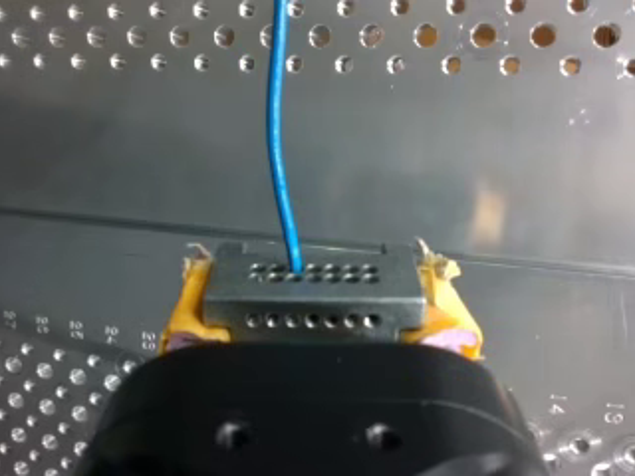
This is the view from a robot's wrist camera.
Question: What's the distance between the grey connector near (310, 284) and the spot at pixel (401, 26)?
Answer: approximately 13.5 centimetres

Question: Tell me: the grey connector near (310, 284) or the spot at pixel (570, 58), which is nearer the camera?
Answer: the grey connector near (310, 284)

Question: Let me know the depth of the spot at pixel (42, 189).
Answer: approximately 27.9 centimetres

